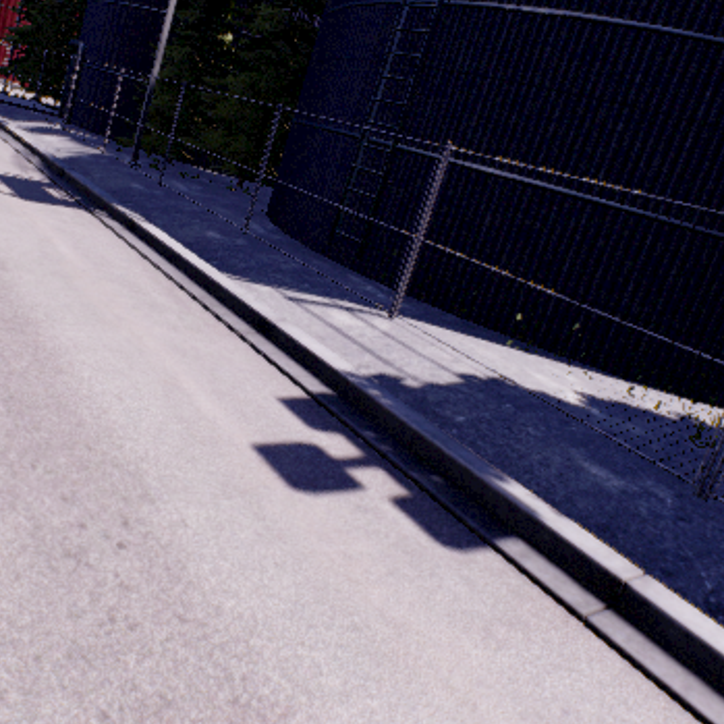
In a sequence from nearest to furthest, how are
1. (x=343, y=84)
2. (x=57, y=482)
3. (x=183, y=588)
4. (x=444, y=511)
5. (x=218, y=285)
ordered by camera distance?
(x=183, y=588) → (x=57, y=482) → (x=444, y=511) → (x=218, y=285) → (x=343, y=84)

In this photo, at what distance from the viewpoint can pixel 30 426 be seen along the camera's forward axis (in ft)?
16.4

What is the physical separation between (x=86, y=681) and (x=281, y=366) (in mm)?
4934

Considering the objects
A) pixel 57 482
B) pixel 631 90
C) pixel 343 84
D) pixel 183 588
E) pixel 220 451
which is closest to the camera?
pixel 183 588

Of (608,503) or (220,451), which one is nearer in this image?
(220,451)

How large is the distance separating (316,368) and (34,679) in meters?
5.23

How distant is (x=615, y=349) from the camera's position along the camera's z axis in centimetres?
1324

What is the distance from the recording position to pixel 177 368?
7.02 metres

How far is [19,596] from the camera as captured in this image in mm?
3550

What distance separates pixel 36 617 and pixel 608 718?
334cm

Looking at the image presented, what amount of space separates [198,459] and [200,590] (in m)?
1.50

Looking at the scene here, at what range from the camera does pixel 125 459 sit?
200 inches

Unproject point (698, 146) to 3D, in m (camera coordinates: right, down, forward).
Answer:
(5.74, -3.83, 12.11)

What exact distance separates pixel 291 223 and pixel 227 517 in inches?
516

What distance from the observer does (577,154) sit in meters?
12.6

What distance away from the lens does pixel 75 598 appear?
3.70 meters

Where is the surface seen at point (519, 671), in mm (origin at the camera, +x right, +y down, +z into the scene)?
(902, 1830, 4628)

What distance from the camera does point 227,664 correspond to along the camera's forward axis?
373 cm

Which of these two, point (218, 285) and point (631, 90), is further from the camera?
point (631, 90)

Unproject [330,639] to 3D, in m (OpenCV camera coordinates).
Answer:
(-0.22, 1.58, 4.21)

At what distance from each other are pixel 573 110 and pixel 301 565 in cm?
1067

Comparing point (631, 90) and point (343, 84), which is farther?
point (343, 84)

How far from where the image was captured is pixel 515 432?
338 inches
